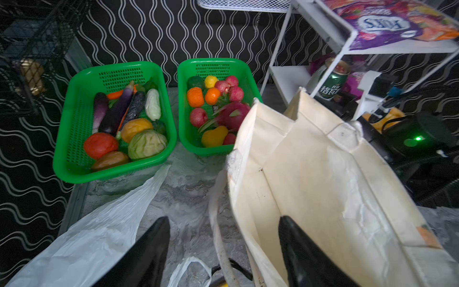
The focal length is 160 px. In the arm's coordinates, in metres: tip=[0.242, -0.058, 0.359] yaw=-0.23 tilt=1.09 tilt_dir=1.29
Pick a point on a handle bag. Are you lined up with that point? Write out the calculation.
Handle bag: pixel (87, 236)
Spot straight below the gripper: (209, 250)
Offset right in the picture ≈ -0.203 m
Offset up in the picture ≈ 0.016 m
Picture right, in the arm's axes = (cos(yaw), sin(yaw)) = (cos(-0.23), sin(-0.23)) = (0.974, -0.228)
Picture up, in the arm's axes = (-sin(yaw), cos(yaw)) = (0.228, 0.974)
Move = offset right × picture right + offset up × picture up = -0.203 × (0.974, -0.228) + 0.016 × (0.228, 0.974) = (-0.194, 0.062) m
New position = tip + move = (0.242, -0.058) + (-0.194, 0.062) = (0.048, 0.004) m
Distance to move = √((-0.194)² + 0.062²) = 0.204 m
Lined up (within 0.02 m)? 0.204 ≥ 0.02, so no
